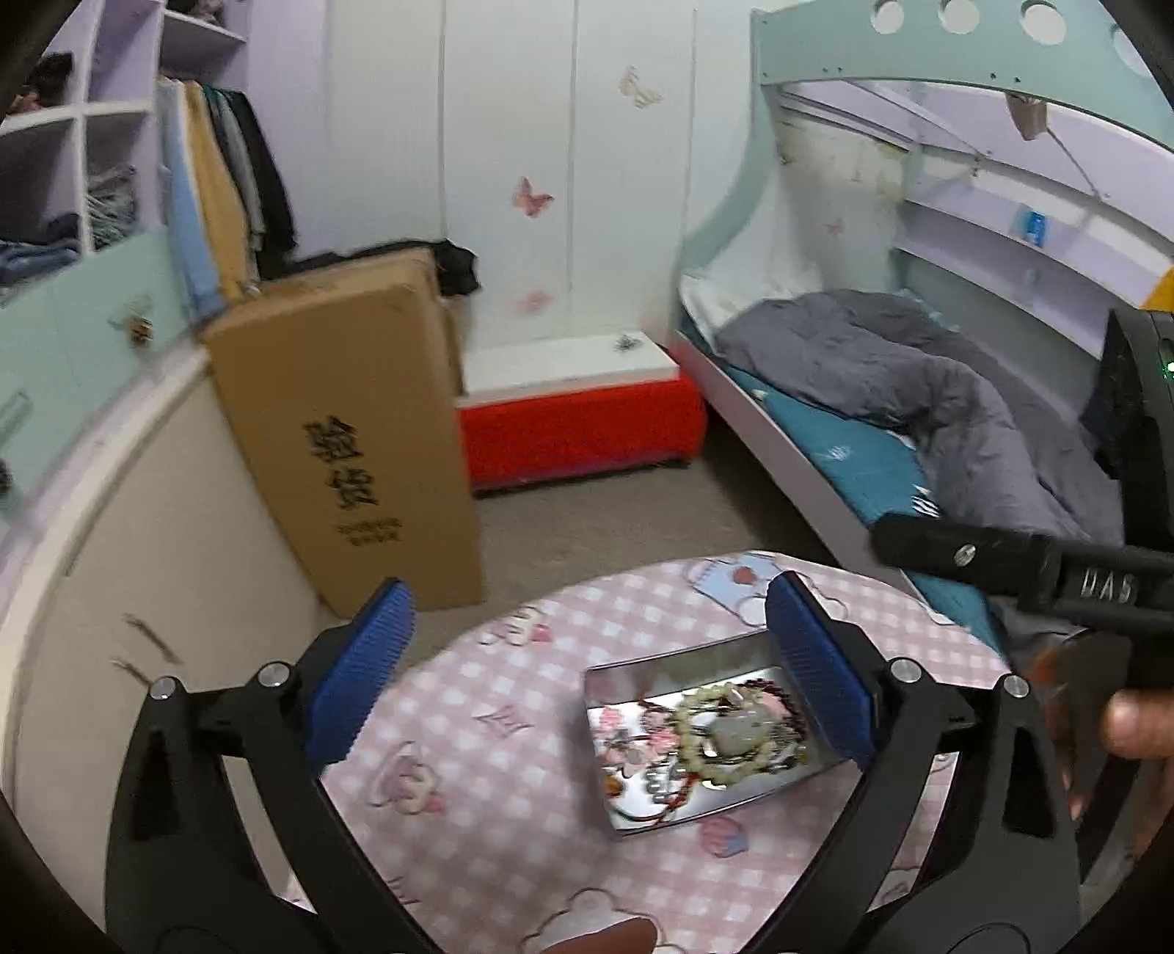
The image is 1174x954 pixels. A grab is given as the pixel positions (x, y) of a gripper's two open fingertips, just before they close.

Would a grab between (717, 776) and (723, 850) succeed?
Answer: Yes

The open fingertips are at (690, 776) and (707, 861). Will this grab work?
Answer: Yes

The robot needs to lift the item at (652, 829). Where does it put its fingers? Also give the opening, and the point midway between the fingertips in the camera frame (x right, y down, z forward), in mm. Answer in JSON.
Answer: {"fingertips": [[712, 791], [722, 836]], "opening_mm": 28, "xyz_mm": [65, 186, 172]}

